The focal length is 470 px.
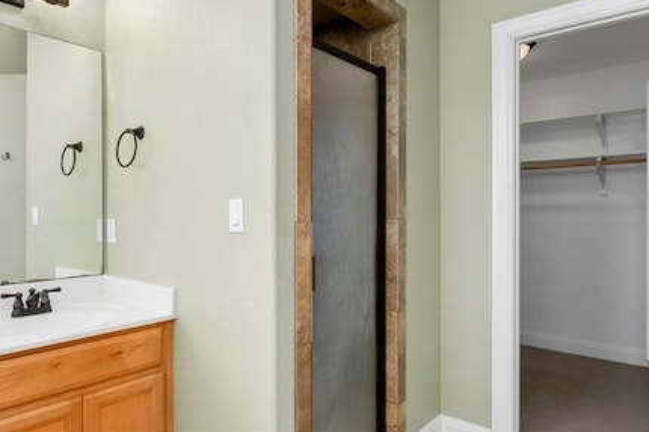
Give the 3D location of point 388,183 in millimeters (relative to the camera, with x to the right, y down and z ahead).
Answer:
(307, -160, 2397)

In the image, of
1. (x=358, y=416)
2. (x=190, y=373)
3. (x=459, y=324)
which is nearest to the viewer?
(x=190, y=373)

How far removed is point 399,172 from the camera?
2.38 meters

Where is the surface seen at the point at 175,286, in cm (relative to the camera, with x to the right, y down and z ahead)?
(-64, 30, 193)

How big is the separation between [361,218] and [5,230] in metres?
1.62

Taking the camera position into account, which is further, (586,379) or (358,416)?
(586,379)

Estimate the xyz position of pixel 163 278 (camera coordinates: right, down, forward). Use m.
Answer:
(-0.71, 0.27, 1.98)

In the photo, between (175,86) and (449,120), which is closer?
(175,86)

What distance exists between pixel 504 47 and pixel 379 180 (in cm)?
95

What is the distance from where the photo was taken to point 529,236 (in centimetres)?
474

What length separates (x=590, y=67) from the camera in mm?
4098

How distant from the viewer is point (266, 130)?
161 cm

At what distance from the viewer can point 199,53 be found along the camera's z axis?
182cm

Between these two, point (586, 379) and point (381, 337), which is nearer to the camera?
point (381, 337)

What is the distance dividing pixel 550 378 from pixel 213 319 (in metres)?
3.08

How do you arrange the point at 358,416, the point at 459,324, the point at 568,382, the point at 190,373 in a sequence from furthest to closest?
the point at 568,382 → the point at 459,324 → the point at 358,416 → the point at 190,373

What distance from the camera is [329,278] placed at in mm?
2057

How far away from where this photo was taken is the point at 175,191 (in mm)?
1912

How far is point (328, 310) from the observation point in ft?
6.71

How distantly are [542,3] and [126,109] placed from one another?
210 centimetres

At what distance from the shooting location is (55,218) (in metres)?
2.09

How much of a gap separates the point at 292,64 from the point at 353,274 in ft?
3.30

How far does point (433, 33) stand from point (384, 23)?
46 centimetres
